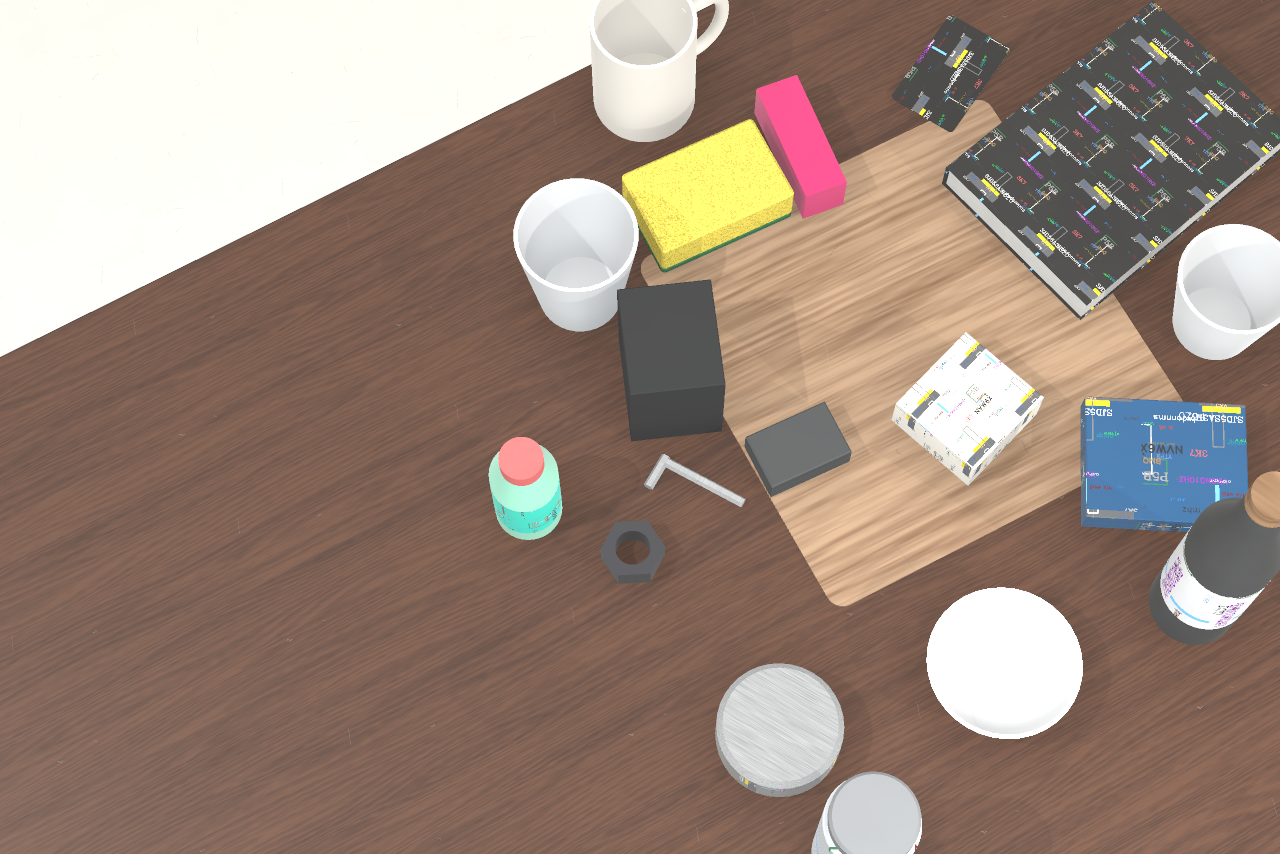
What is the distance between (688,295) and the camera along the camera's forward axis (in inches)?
62.28

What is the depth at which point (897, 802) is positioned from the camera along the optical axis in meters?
1.419

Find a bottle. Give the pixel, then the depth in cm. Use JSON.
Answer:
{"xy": [1220, 565], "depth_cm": 145.3}

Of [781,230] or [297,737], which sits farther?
[781,230]

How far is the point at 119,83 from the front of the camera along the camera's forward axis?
8.961 ft

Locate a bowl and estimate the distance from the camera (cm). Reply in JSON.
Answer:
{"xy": [1004, 663], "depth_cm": 158.2}

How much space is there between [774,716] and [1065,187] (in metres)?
0.449

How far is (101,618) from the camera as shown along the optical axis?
1602mm

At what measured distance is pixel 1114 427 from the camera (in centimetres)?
162.0

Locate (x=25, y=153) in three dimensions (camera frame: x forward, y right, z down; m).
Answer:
(2.700, -0.715, -0.318)

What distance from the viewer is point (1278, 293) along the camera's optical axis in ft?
5.332

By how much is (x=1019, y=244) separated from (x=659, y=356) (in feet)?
0.972

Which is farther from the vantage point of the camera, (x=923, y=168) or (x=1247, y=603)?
(x=923, y=168)

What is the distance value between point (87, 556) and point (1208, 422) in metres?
0.788

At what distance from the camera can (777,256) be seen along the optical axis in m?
1.693

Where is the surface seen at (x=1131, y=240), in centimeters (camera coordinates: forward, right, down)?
(166.5, 35.3, -13.4)

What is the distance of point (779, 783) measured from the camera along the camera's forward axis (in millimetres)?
1524

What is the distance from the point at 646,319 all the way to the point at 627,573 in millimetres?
174
